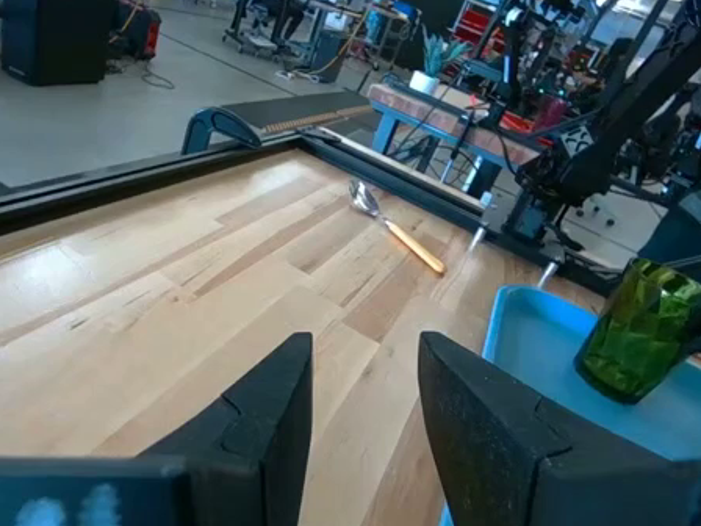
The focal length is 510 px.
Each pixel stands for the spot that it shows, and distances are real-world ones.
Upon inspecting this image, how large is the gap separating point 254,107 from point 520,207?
3.895 meters

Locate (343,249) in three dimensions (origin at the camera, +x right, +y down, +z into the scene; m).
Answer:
(-0.009, -0.014, 0.548)

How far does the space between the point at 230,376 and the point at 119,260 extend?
0.142 m

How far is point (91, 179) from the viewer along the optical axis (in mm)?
452

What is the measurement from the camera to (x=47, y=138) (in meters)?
2.474

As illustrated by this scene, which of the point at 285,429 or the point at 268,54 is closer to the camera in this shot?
the point at 285,429

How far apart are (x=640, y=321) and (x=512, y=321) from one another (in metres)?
0.130

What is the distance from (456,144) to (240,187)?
1311 mm

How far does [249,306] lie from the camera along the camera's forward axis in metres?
0.400

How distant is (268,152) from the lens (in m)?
0.721

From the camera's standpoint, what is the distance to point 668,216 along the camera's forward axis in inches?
68.69

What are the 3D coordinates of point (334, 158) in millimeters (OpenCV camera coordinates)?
(-27, -163, 796)

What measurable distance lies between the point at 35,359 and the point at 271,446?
0.920ft

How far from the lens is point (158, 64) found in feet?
14.170

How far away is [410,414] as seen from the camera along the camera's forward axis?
360 millimetres

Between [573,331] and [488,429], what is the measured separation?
554mm

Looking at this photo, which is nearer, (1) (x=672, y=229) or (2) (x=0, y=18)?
(1) (x=672, y=229)

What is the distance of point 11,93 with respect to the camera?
108.87 inches

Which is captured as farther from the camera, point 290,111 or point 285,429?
point 290,111

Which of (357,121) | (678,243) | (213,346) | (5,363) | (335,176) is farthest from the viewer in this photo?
(357,121)

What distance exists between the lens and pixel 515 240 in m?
0.730

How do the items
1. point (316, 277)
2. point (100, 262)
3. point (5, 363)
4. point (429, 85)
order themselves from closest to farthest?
point (5, 363), point (100, 262), point (316, 277), point (429, 85)

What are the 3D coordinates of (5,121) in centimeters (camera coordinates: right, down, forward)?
(-174.9, -71.8, 246.7)
